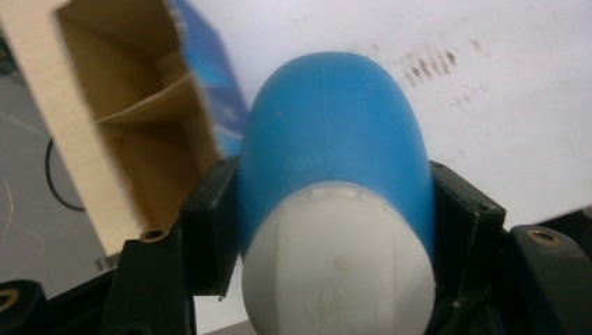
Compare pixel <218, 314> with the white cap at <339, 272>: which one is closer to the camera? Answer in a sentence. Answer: Checking pixel <218, 314> against the white cap at <339, 272>, the one with less depth is the white cap at <339, 272>.
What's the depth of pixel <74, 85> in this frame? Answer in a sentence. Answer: The range from the camera to pixel <74, 85> is 17.3 inches.
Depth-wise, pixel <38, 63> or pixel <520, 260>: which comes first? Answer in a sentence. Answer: Between pixel <38, 63> and pixel <520, 260>, the lens is nearest to pixel <520, 260>.
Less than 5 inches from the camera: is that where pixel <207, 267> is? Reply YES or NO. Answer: YES
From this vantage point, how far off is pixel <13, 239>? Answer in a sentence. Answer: Looking through the camera, pixel <13, 239> is about 46.7 inches away.
